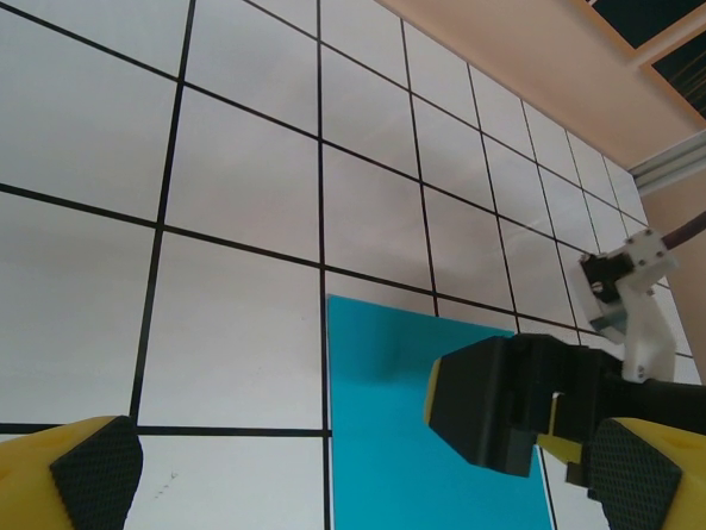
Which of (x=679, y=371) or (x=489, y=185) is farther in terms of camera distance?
(x=679, y=371)

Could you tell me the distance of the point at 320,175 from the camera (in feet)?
1.07

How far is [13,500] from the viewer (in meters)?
0.06

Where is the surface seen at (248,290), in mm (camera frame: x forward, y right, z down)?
(261, -58, 14)

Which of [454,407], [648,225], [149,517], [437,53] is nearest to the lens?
[149,517]

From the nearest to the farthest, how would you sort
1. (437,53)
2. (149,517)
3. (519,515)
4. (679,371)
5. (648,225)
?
(149,517) < (519,515) < (437,53) < (679,371) < (648,225)

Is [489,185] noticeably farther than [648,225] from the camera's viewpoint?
No

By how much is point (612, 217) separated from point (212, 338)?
58.5 cm

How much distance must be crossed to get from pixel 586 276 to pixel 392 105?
0.762 ft

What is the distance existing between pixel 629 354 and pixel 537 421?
0.188 ft

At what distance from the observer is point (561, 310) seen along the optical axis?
0.46 m

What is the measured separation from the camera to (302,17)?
37.9cm

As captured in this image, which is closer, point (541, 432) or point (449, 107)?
point (541, 432)

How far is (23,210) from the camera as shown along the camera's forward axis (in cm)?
20.9

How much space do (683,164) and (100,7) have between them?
831 millimetres

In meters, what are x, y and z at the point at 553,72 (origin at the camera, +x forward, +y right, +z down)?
(0.590, 0.254, -0.244)

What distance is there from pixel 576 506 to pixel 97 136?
1.370ft

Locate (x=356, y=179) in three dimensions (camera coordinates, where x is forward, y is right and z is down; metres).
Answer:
(0.347, 0.003, -0.063)

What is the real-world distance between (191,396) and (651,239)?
0.24 m

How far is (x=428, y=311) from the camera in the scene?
1.124 feet

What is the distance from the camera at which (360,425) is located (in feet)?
0.90

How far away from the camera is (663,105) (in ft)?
2.16

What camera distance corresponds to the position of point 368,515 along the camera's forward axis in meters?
0.26
